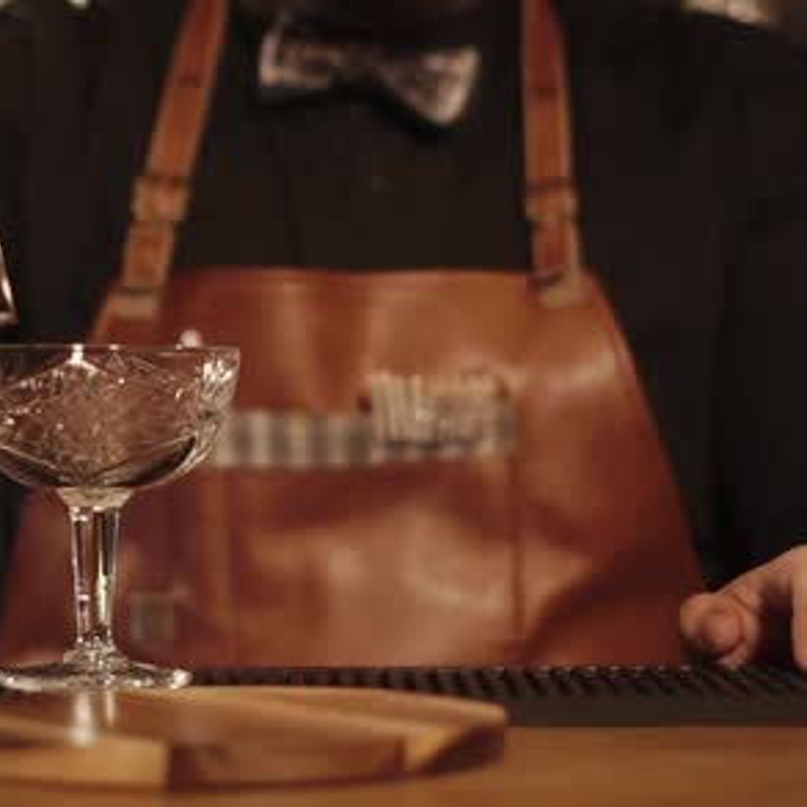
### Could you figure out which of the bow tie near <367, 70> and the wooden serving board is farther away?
The bow tie.

